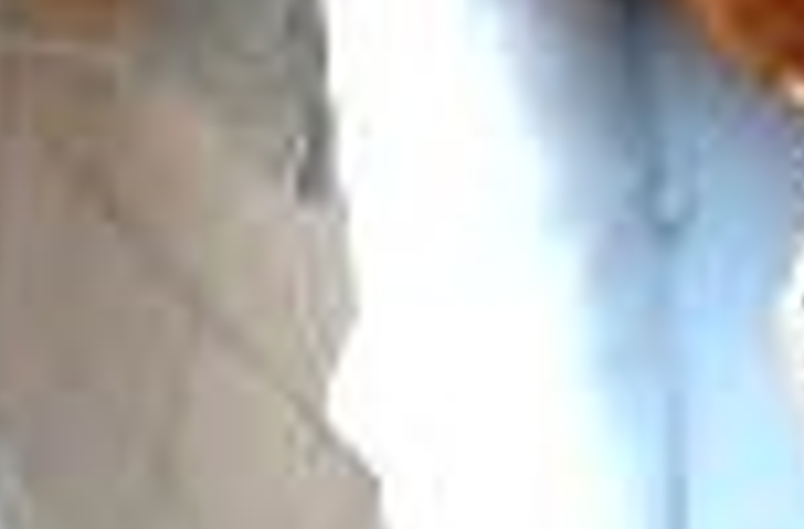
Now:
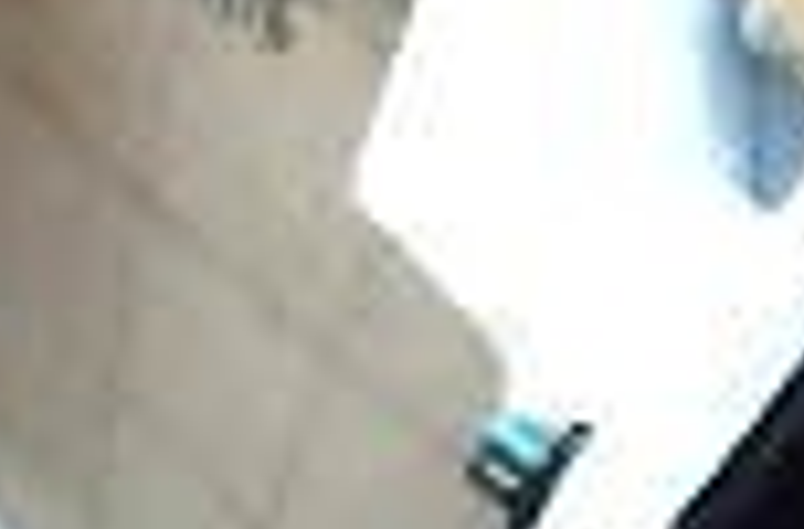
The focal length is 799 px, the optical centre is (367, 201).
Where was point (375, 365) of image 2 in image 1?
hidden
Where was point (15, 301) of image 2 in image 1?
[75, 390]
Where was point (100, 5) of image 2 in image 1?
[165, 115]
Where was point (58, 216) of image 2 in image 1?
[119, 314]
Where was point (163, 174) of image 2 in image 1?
[219, 284]
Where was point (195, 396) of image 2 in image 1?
[241, 501]
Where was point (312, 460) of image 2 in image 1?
out of view
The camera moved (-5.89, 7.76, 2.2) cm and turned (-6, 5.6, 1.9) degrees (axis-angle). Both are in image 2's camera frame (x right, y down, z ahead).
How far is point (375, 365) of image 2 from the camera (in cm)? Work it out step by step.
Same point in image 1: hidden, so can't triangulate
Depth ≈ 151.9 cm
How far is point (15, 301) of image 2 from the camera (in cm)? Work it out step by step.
Same point in image 1: (75, 390)
Lens distortion: too large to triangulate
Depth ≈ 244.5 cm
